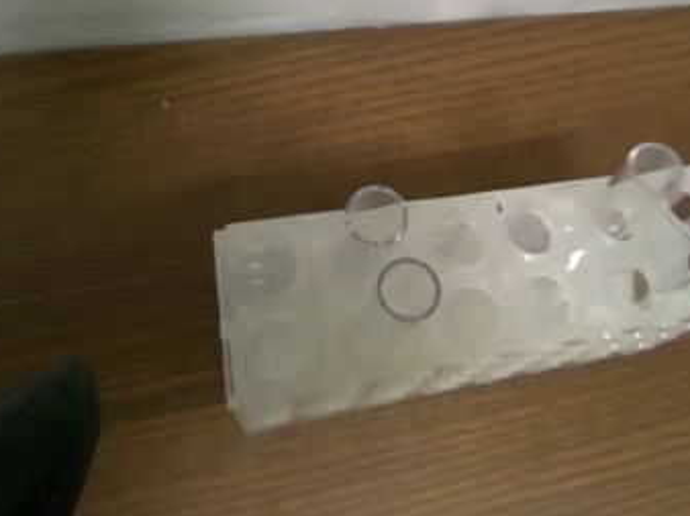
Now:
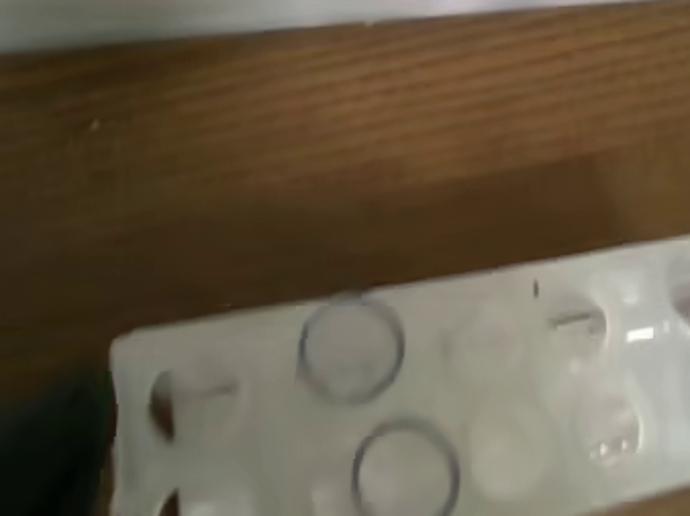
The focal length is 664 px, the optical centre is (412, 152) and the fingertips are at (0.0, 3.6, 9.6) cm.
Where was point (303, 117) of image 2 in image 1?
[328, 100]
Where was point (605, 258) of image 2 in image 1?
[547, 189]
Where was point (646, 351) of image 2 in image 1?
[577, 251]
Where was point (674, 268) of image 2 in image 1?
[597, 197]
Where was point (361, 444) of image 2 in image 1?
[383, 269]
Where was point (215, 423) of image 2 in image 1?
[283, 281]
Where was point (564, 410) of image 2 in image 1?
[517, 287]
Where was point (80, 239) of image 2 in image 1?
[160, 189]
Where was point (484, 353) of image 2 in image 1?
[462, 246]
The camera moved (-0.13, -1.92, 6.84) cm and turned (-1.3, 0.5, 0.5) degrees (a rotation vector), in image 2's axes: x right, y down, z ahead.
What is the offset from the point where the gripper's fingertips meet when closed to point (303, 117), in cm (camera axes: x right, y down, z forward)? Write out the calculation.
Match in image 1: (328, 100)
Lens distortion: small
Corrected for the turn = (328, 100) rotated by (1.3, -0.5, -0.5) degrees = (321, 86)
Shift in y = 86 - 117 = -31 px
Pixels from centre = 86 - 152 = -66 px
Depth = (focal length * move down - pixels from centre * move ahead) / shift = (664 * (-1.92) - (-66) * 6.84) / (-31) = (-1274.88 - (-451.44)) / (-31) = -823.44 / (-31) = 26.6 cm
Right of the camera = (x - centre x) * depth / focal length = (303 - 412) * 26.6 / 664 = -4.4 cm
Down from the camera = (y - centre y) * depth / focal length = (117 - 152) * 26.6 / 664 = -1.4 cm
From the fingertips = (right, down, depth) - fingertips = (-4.4, -1.4, 26.6) - (0.0, 3.6, 9.6) = (-4.4, -5.0, 17.0) cm
Between the fingers? no
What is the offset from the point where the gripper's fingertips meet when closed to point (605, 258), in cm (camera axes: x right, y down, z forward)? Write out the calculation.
Match in image 1: (547, 189)
Lens distortion: small
Corrected for the turn = (547, 189) rotated by (1.3, -0.5, -0.5) degrees = (541, 173)
Shift in y = 173 - 258 = -85 px
Pixels from centre = 173 - 152 = 21 px
Depth = (focal length * move down - pixels from centre * move ahead) / shift = (664 * (-1.92) - 21 * 6.84) / (-85) = (-1274.88 - 143.64) / (-85) = -1418.52 / (-85) = 16.7 cm
Right of the camera = (x - centre x) * depth / focal length = (605 - 412) * 16.7 / 664 = 4.9 cm
Down from the camera = (y - centre y) * depth / focal length = (258 - 152) * 16.7 / 664 = 2.7 cm
From the fingertips = (right, down, depth) - fingertips = (4.9, 2.7, 16.7) - (0.0, 3.6, 9.6) = (4.9, -0.9, 7.1) cm
Between the fingers? no
